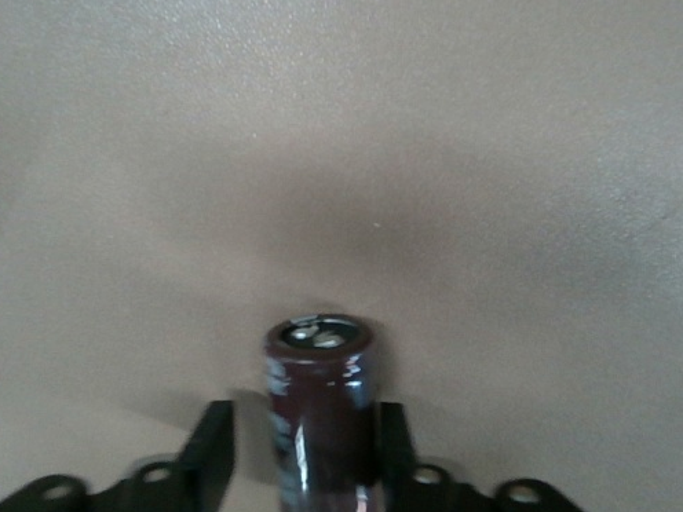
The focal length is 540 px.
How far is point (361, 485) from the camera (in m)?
0.141
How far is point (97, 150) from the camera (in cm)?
14.7
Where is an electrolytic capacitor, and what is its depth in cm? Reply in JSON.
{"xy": [320, 423], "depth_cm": 13.4}
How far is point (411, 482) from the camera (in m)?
0.114
